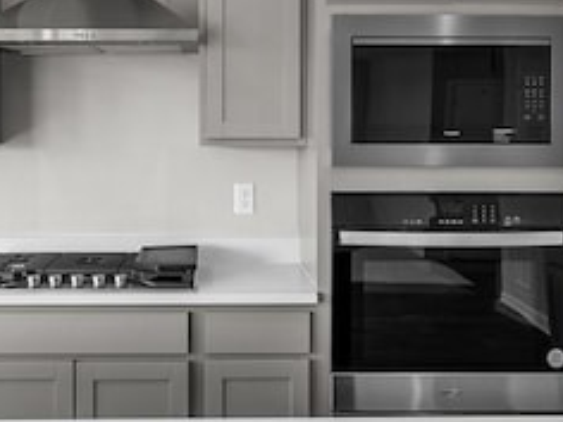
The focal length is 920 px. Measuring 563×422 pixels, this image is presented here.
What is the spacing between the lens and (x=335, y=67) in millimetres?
2812

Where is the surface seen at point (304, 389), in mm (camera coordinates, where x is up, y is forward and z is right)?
(-540, 2851, 64)

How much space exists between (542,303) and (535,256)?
0.48 feet

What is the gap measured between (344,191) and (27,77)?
128 cm

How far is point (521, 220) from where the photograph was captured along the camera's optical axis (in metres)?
2.86

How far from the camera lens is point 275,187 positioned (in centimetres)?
341

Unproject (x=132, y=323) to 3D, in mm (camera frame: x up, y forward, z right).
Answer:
(-337, 2791, -455)

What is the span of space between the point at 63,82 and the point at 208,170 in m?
0.62

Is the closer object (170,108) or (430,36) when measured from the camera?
(430,36)

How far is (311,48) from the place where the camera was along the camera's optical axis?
3023mm

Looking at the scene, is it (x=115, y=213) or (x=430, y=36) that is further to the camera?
(x=115, y=213)

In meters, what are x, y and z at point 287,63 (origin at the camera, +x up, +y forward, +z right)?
(0.49, 3.02, 0.02)

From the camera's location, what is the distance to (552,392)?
9.50ft

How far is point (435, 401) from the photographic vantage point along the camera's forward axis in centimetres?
289

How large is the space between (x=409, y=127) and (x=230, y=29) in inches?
26.4

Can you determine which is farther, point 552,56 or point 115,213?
point 115,213

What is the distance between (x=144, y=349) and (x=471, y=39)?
137cm

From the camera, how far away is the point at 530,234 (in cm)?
286

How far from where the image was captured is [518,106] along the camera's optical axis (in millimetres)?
2843

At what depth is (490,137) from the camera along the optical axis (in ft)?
9.33

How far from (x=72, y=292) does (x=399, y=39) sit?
1263 millimetres
